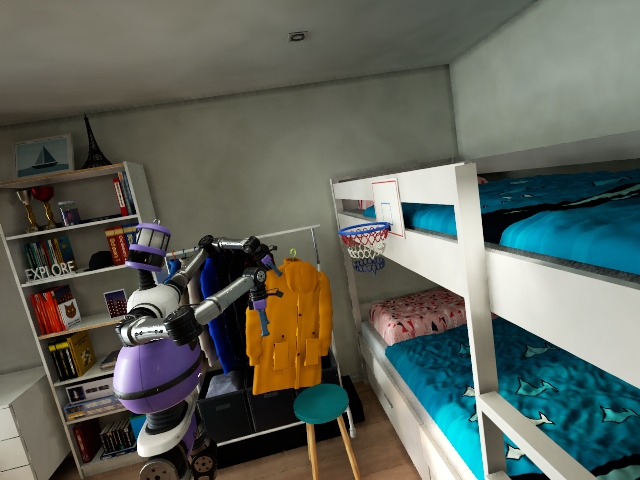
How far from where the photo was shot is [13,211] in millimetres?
2154

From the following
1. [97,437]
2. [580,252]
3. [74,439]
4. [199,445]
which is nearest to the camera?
[580,252]

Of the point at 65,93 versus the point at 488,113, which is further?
the point at 488,113

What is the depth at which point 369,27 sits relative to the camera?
1737 millimetres

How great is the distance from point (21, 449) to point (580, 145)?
345.5 cm

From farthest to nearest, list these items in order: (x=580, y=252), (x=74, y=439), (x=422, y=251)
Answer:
1. (x=74, y=439)
2. (x=422, y=251)
3. (x=580, y=252)

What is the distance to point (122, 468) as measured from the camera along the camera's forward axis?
7.685 ft

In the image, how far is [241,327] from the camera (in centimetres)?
204.3

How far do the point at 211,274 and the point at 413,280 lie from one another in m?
1.625

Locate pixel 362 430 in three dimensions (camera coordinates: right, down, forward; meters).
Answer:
(0.288, 1.292, 2.298)

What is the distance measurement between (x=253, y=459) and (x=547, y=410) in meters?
1.758

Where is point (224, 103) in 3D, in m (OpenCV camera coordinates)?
(-0.681, -0.974, 2.416)

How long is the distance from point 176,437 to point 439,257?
4.306 ft

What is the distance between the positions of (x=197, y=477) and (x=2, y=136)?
245.1 centimetres

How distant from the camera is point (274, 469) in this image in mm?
2104

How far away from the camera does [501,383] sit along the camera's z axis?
1.535 metres

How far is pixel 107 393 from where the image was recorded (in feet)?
7.511

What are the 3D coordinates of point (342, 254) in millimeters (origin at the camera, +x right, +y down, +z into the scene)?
(177, 114, 2659)

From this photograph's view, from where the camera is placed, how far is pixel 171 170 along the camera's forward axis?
241.9 cm

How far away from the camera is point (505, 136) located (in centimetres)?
218.8

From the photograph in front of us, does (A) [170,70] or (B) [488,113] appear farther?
(B) [488,113]

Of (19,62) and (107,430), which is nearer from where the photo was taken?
(19,62)

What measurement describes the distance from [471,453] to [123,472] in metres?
2.312
